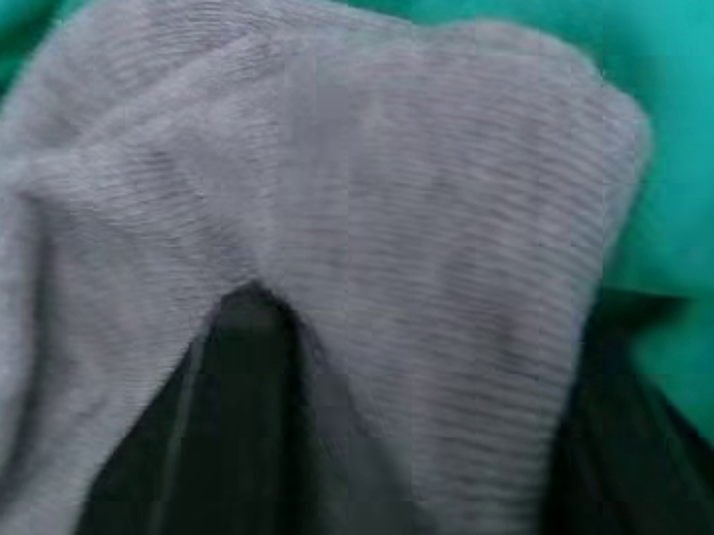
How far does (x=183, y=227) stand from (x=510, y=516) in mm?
50

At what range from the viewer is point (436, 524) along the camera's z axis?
0.068 meters

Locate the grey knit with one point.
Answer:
(311, 156)

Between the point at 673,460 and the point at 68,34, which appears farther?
the point at 68,34

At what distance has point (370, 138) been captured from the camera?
0.076m

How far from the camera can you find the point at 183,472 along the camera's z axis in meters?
0.064

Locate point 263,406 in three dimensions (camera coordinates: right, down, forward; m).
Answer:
(-0.008, 0.012, 0.067)

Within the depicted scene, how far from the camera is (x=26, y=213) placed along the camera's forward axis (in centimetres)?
10.1

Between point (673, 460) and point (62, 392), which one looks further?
point (62, 392)

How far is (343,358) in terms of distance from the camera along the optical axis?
7.4 centimetres

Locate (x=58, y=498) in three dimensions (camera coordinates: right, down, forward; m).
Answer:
(-0.037, 0.028, 0.097)

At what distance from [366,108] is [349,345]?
23mm

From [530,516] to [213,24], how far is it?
6.9 centimetres

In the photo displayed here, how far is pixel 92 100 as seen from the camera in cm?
10.2

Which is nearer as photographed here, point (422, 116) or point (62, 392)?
point (422, 116)

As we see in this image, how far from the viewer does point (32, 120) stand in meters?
0.105

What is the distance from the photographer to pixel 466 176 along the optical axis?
6.9 centimetres

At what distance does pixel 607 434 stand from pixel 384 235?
0.026 m
